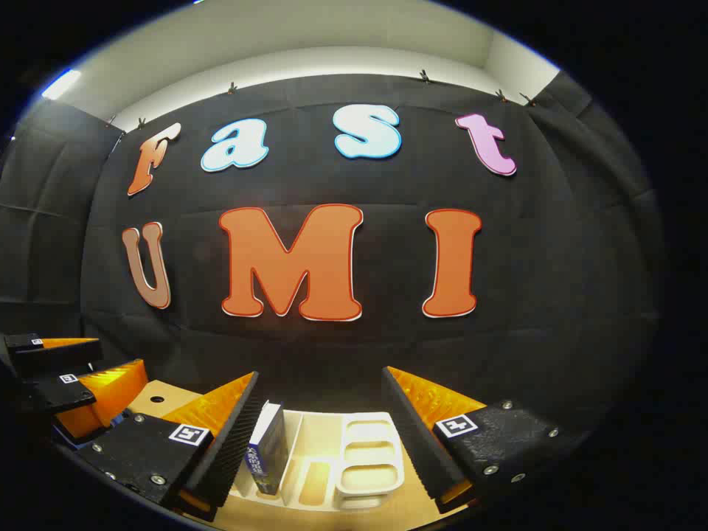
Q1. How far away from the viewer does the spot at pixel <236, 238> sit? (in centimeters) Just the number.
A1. 55.1

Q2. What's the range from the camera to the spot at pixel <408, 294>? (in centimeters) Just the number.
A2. 55.9

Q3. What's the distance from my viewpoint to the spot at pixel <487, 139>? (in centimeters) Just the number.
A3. 60.6

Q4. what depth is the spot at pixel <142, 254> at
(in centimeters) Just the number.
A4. 52.6

